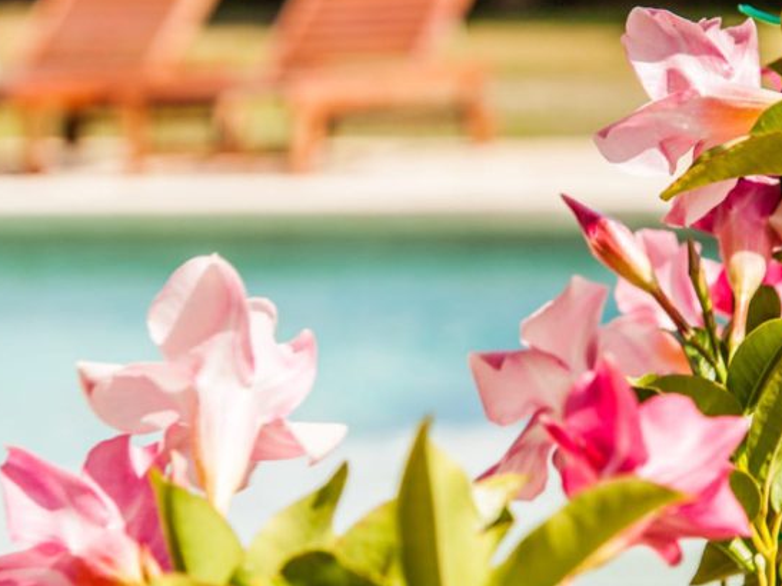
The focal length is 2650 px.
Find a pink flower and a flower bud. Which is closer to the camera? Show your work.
Pink flower: pixel (70, 556), depth ≈ 74.4 cm
Flower bud: pixel (614, 246), depth ≈ 87.3 cm
Compare the depths: 74.4 < 87.3
Answer: pink flower
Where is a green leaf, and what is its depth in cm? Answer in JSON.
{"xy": [442, 548], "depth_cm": 67.9}
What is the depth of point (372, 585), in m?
0.70
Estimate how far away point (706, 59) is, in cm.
85.8
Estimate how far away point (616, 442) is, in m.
0.72
